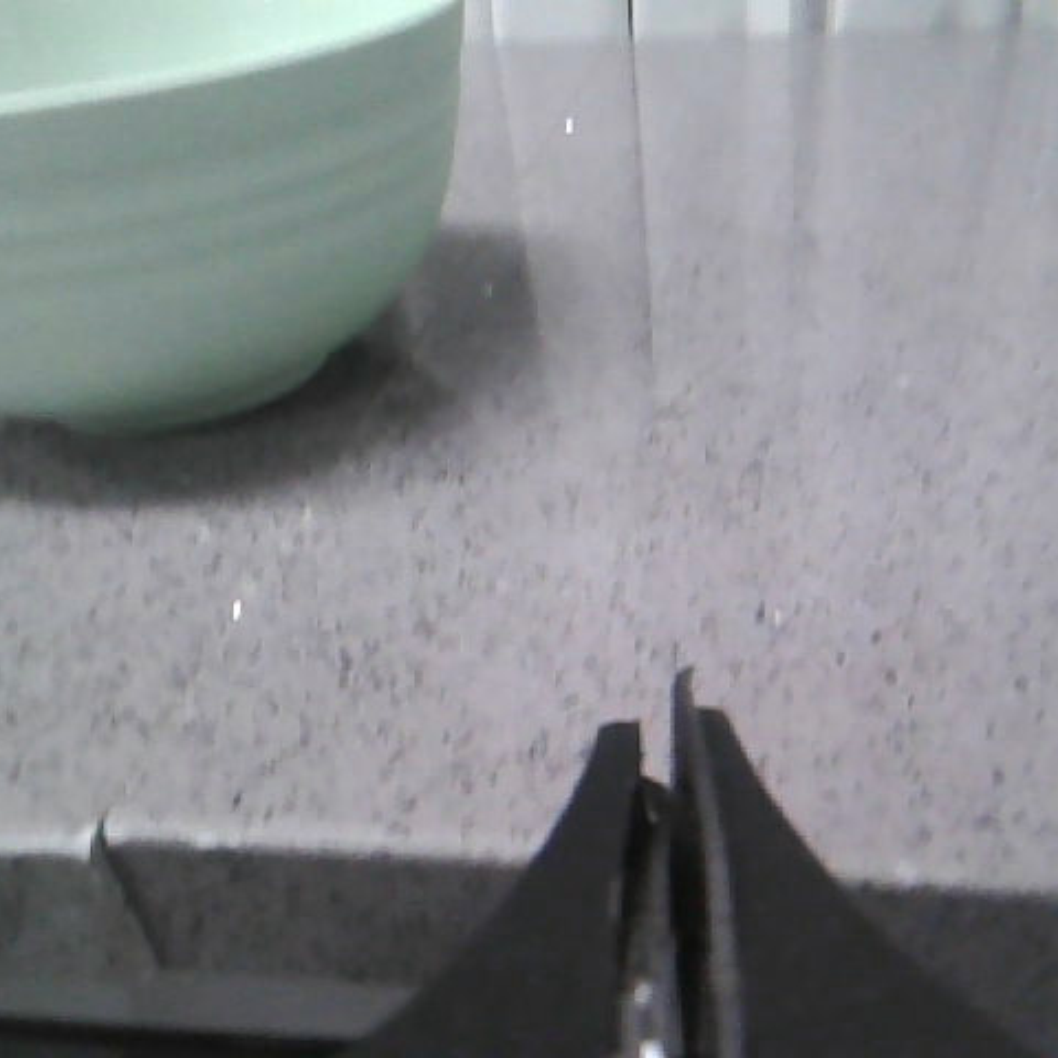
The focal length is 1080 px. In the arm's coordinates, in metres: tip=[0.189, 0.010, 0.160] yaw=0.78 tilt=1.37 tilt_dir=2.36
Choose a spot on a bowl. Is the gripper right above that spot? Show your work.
Bowl: pixel (199, 186)
Where the gripper would land: below the image
Error right in the image ≈ -0.094 m
Error up in the image ≈ 0.147 m
Image right, in the arm's axes = (cos(yaw), sin(yaw)) = (cos(0.78), sin(0.78)) = (0.711, 0.703)
Image up, in the arm's axes = (-sin(yaw), cos(yaw)) = (-0.703, 0.711)
Move = error right × image right + error up × image up = -0.094 × (0.711, 0.703) + 0.147 × (-0.703, 0.711) = (-0.170, 0.038) m
Goal = tip + move = (0.189, 0.010) + (-0.170, 0.038) = (0.019, 0.048) m
Distance to move = √((-0.170)² + 0.038²) = 0.174 m
Lined up (within 0.02 m)? 0.174 ≥ 0.02, so no
